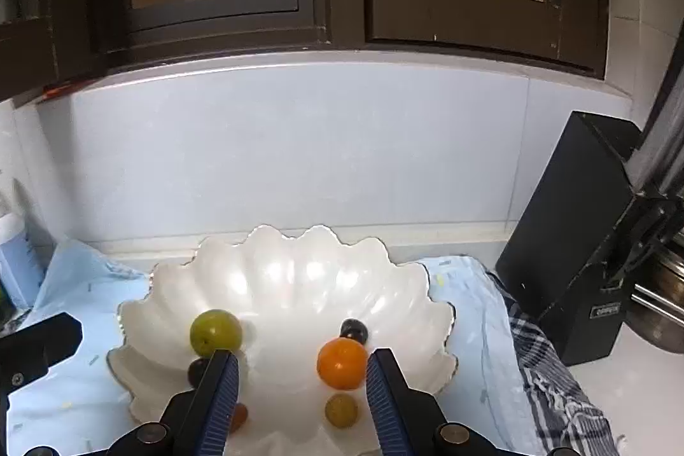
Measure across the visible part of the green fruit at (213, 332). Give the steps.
True span ≈ 4.7 cm
Endpoints: (189, 337), (241, 327)
Apparent span = √((241 − 189)² + (337 − 327)²) = 53 px
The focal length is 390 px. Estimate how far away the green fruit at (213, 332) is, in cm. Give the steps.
Depth = focal length × true span / apparent span = 390 × 4.7 / 53 = 34.6 cm
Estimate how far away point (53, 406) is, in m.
0.298
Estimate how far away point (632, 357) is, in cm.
31.0
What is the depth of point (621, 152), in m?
0.226
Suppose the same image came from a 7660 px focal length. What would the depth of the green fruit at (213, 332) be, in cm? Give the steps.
Depth = focal length × true span / apparent span = 7660 × 4.7 / 53 = 679.3 cm
